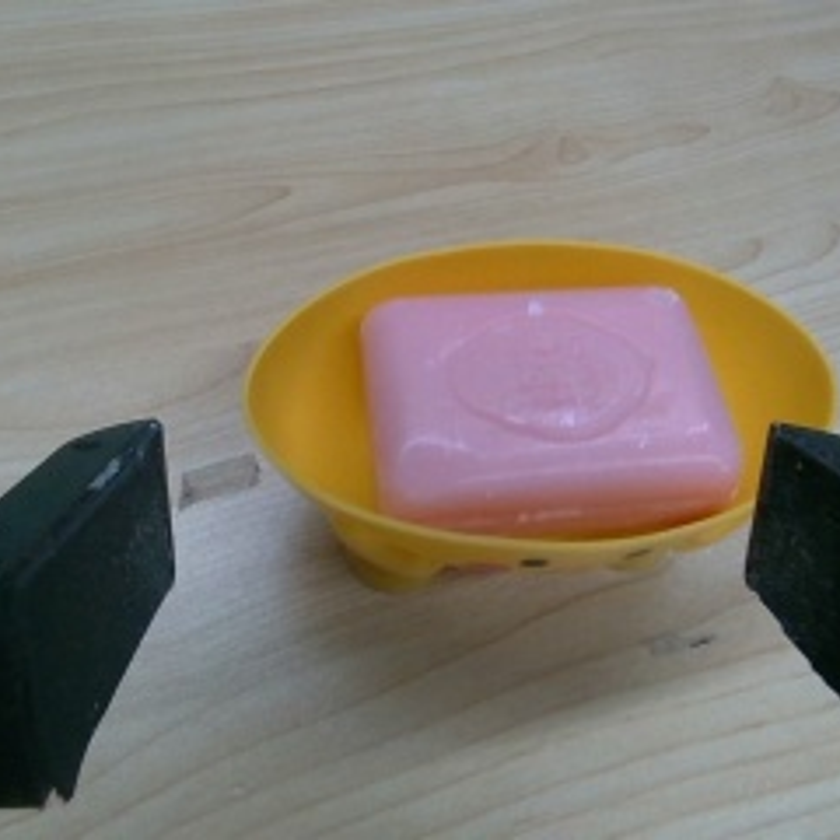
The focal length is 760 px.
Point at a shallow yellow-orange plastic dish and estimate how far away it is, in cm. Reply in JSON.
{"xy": [302, 383], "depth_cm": 17.2}
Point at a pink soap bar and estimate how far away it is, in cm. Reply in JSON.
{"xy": [551, 411], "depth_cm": 15.7}
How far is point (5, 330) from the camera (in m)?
0.223
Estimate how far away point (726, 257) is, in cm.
25.9
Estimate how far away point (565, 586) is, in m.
0.197
